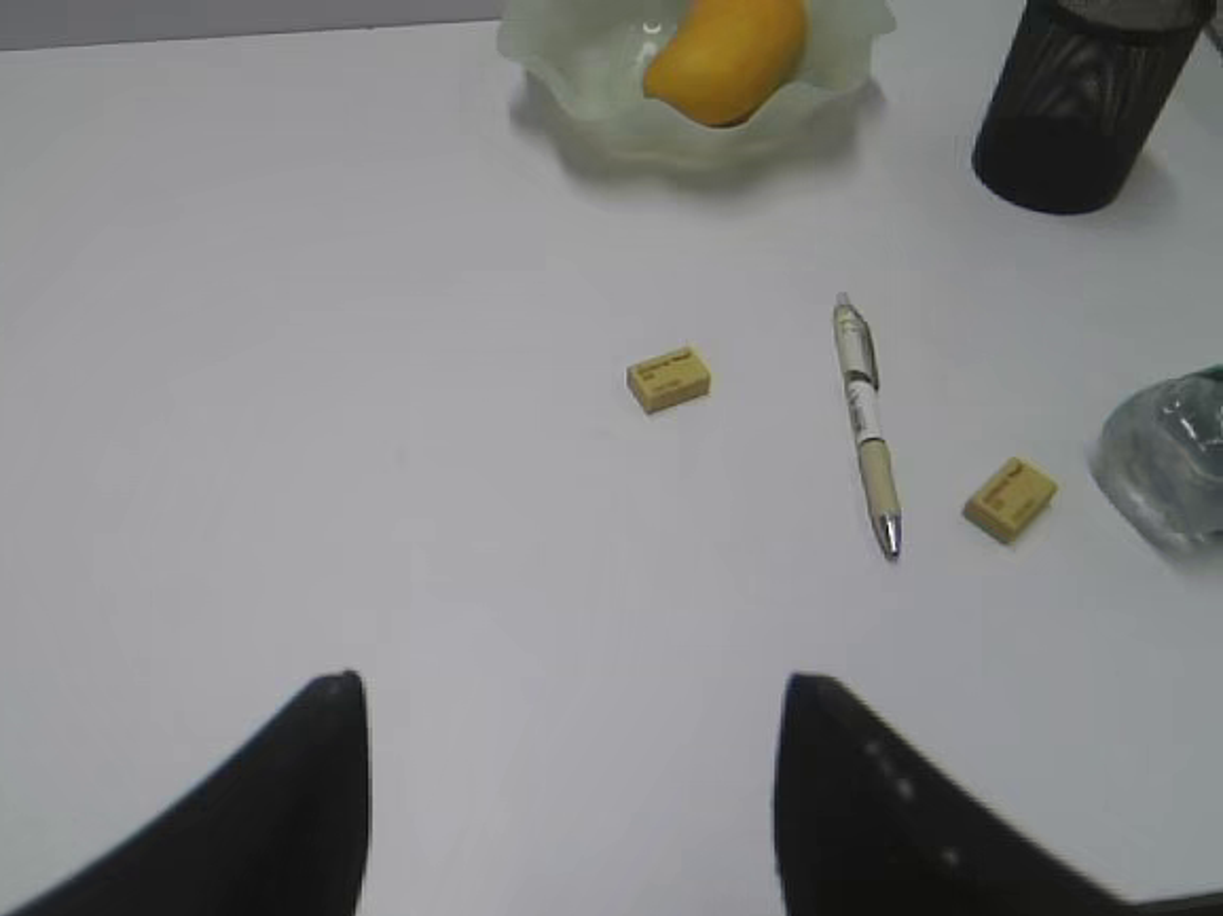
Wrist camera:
Mirror this picture across its vertical midline: is the eraser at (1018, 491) now right or left of centre?
[1] right
[2] left
[2] left
Compared with panning right, does panning the camera left carry less or more chance of the eraser blocking the middle of the view?
[1] more
[2] less
[2] less
